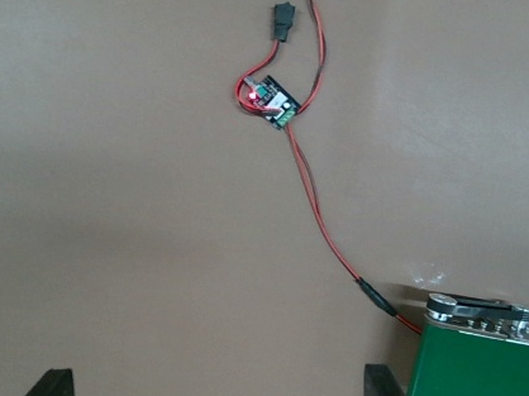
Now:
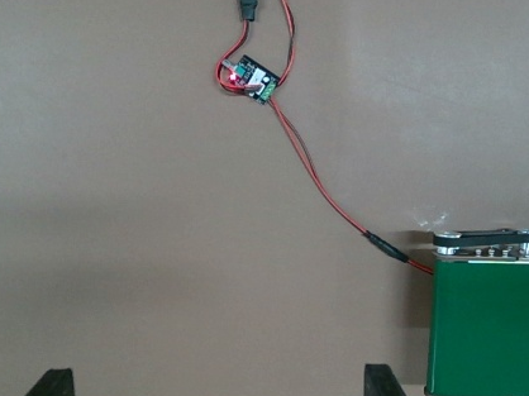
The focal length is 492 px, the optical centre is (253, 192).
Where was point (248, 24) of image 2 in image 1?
[279, 44]
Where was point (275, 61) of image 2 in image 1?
[299, 88]
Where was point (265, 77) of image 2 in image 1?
[285, 103]
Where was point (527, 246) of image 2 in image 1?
[519, 323]
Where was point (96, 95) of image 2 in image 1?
[107, 88]
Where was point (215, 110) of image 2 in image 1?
[228, 127]
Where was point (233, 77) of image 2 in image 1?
[253, 96]
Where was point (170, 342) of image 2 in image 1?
[138, 355]
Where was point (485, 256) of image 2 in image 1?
[477, 328]
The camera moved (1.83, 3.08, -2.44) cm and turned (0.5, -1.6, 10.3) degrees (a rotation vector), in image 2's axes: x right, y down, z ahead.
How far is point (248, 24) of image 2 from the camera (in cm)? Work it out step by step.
Same point in image 1: (279, 44)
Lens distortion: small
With the camera's turn undone = (279, 44) rotated by (-0.5, 1.6, -10.3) degrees = (266, 45)
Disparity in y = 45 - 24 = 21 px
Pixels from centre = 45 - 192 = -147 px
Depth = (focal length × move down - pixels from centre × move ahead) / disparity = (492 × 3.08 - (-147) × (-2.44)) / 21 = (1515.36 - 358.68) / 21 = 1156.68 / 21 = 55.1 cm
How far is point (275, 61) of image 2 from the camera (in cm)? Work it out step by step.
Same point in image 1: (299, 88)
Lens distortion: small
With the camera's turn undone = (299, 88) rotated by (-0.5, 1.6, -10.3) degrees = (294, 84)
Disparity in y = 84 - 61 = 23 px
Pixels from centre = 84 - 192 = -108 px
Depth = (focal length × move down - pixels from centre × move ahead) / disparity = (492 × 3.08 - (-108) × (-2.44)) / 23 = (1515.36 - 263.52) / 23 = 1251.84 / 23 = 54.4 cm
